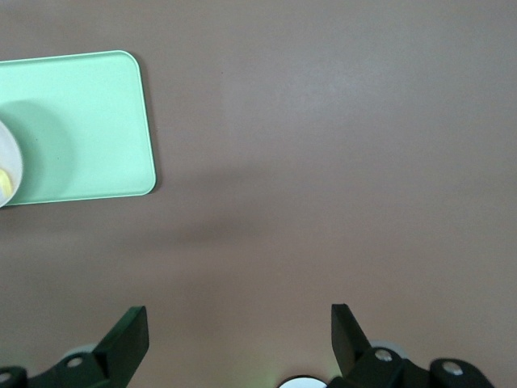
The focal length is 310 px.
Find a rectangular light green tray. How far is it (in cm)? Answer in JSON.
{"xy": [73, 109], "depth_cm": 58.3}
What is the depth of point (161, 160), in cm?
60.1
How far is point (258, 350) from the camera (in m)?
0.69
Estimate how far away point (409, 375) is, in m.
0.10
